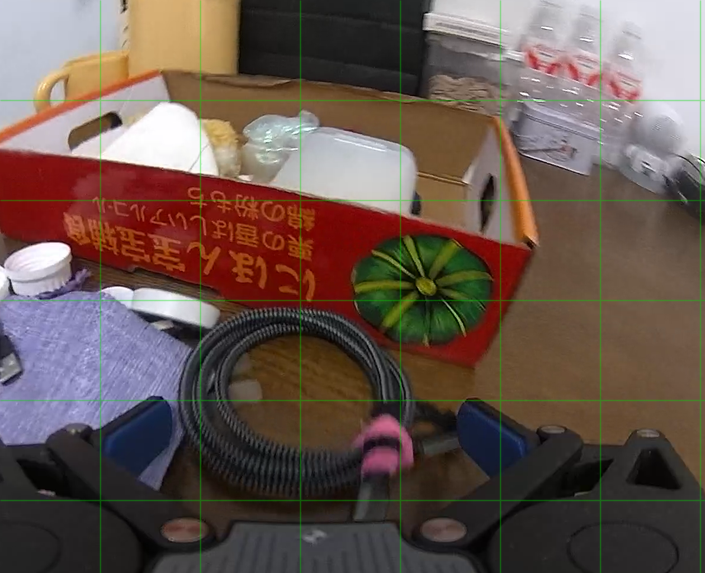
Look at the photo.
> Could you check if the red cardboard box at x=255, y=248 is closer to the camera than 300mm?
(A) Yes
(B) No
A
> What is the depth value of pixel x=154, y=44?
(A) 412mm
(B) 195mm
A
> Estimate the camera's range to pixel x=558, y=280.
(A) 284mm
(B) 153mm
A
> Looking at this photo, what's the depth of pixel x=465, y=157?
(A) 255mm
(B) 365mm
B
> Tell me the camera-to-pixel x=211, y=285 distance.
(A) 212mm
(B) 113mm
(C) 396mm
A
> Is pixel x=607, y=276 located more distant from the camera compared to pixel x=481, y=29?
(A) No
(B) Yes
A
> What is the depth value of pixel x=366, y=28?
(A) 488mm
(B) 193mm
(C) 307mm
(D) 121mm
A
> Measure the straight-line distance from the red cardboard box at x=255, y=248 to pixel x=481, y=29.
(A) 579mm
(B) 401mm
B
